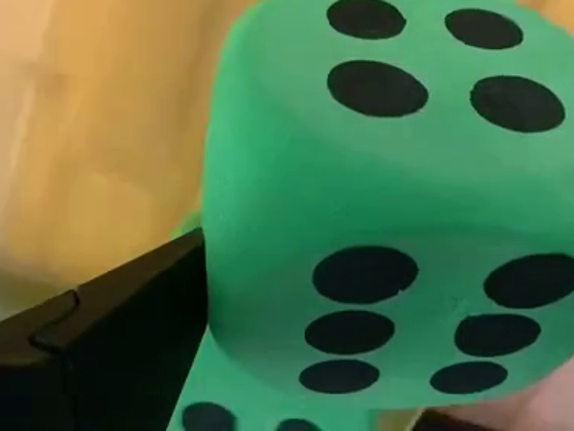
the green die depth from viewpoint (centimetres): 7.4
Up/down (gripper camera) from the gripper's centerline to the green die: up
